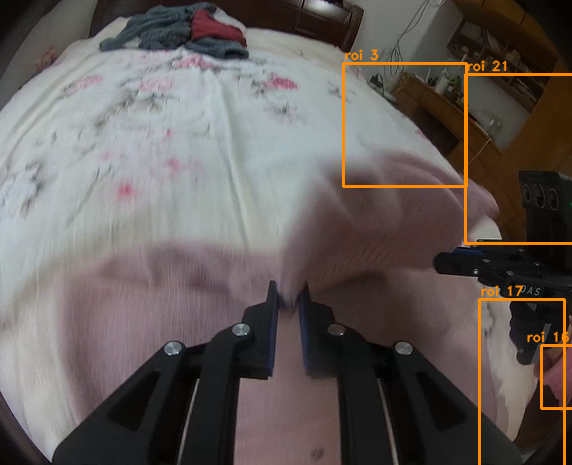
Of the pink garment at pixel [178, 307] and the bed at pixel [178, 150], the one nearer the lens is the pink garment.
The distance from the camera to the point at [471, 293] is 24.1 centimeters.
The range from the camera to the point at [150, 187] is 18.9 centimeters.
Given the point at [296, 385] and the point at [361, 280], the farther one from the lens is the point at [361, 280].
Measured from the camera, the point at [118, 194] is 16.9 centimeters away.
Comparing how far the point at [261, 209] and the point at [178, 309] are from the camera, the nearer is the point at [178, 309].
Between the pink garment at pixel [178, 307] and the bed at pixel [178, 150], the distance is 18.9 centimeters.
